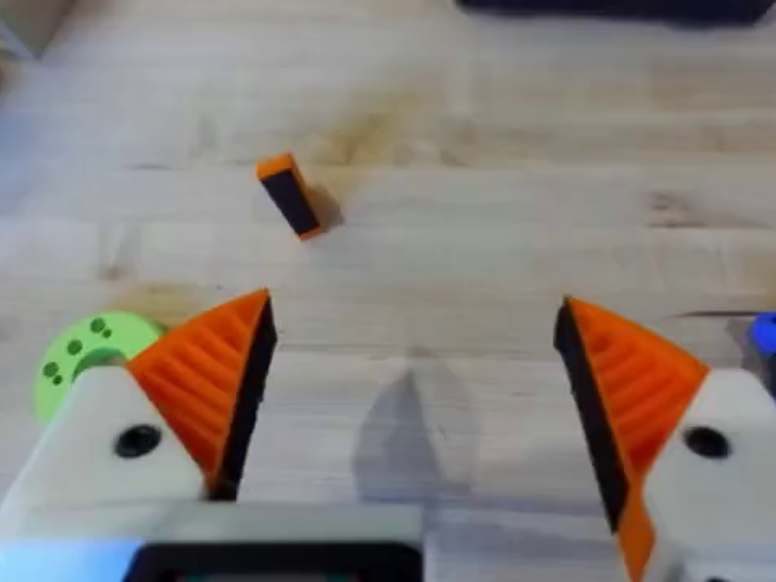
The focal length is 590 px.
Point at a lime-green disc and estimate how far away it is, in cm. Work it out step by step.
Pixel: (89, 346)
Opposite edges: (35, 391), (138, 313)
Apparent size = sqrt((138 - 35)^2 + (391 - 313)^2) = 129 px
Actual size: about 7.8 cm
Distance = focal length * actual size / apparent size = 590 * 7.8 / 129 = 35.7 cm
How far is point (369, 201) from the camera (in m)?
0.413
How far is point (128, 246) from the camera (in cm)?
41.7
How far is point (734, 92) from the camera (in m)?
0.418
